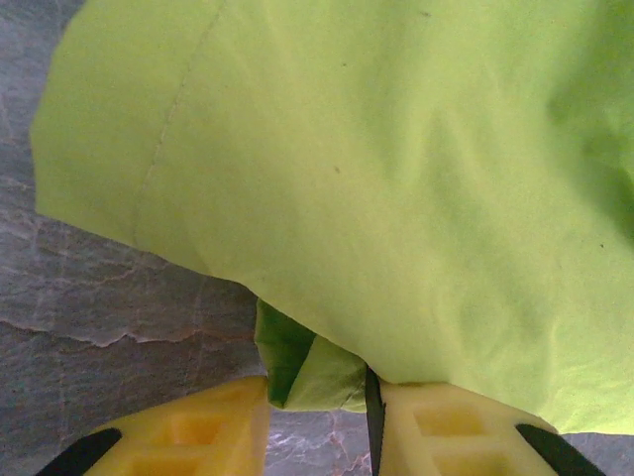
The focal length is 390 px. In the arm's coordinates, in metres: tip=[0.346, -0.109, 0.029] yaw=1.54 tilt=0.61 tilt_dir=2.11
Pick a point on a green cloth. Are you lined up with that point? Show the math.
Green cloth: pixel (408, 169)
Going straight down, the gripper lands at: (316, 382)
Offset right in the image ≈ 0.031 m
Offset up in the image ≈ 0.051 m
Image right, in the arm's axes = (cos(yaw), sin(yaw)) = (cos(1.54), sin(1.54)) = (0.031, 1.000)
Image up, in the arm's axes = (-sin(yaw), cos(yaw)) = (-1.000, 0.031)
Move = offset right * image right + offset up * image up = 0.031 * (0.031, 1.000) + 0.051 * (-1.000, 0.031) = (-0.050, 0.033) m
Target = tip + move = (0.346, -0.109) + (-0.050, 0.033) = (0.296, -0.076) m
Distance to move = sqrt((-0.050)^2 + 0.033^2) = 0.060 m
Lined up (within 0.02 m)? 0.060 >= 0.02, so no
